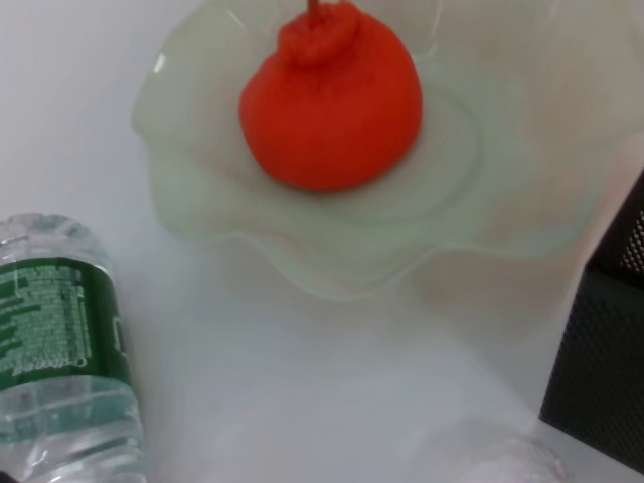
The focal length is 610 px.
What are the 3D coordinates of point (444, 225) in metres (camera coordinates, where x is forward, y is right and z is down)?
(0.272, 0.052, -0.008)

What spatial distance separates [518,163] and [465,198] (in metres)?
0.03

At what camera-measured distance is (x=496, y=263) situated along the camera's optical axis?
0.26m

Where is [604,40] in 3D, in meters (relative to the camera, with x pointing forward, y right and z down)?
(0.292, 0.131, -0.096)

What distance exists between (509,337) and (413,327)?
38 mm

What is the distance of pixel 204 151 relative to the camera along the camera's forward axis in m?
0.28

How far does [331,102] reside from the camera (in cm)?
26.0

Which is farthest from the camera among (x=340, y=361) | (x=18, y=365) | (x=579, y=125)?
(x=579, y=125)

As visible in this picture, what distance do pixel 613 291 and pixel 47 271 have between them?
196mm

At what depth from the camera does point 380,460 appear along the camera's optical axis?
0.23m

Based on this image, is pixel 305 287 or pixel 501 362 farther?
pixel 305 287

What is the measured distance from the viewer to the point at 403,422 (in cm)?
23.1

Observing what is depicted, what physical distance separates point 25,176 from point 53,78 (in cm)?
7.9

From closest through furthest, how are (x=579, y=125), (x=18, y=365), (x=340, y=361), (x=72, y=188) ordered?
(x=18, y=365) < (x=340, y=361) < (x=579, y=125) < (x=72, y=188)

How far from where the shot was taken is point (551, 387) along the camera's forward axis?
0.630ft

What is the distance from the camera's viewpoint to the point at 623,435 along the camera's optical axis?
0.19 meters

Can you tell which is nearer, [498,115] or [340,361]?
[340,361]

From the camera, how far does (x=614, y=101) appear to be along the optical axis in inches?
11.24

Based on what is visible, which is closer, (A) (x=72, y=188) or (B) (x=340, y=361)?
(B) (x=340, y=361)

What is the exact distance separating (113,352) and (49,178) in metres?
0.15

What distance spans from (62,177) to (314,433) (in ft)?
0.68

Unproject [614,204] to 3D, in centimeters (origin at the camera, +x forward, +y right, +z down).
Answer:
(26.1, 12.1, -1.6)

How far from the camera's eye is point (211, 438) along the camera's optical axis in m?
0.24
